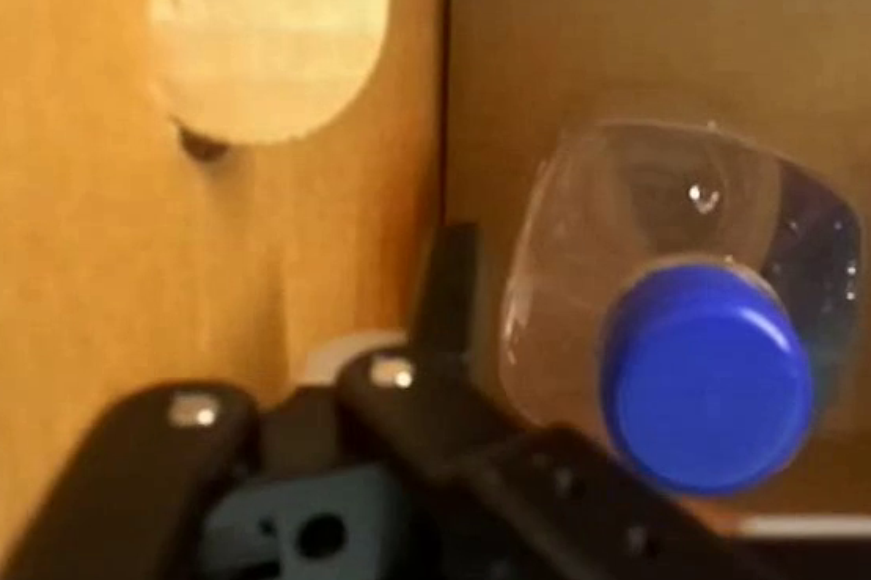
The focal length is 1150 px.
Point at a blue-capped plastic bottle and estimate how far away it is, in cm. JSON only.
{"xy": [678, 302], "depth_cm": 16.1}
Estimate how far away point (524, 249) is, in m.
0.215
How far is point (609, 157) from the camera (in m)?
0.208
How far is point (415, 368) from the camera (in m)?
0.119
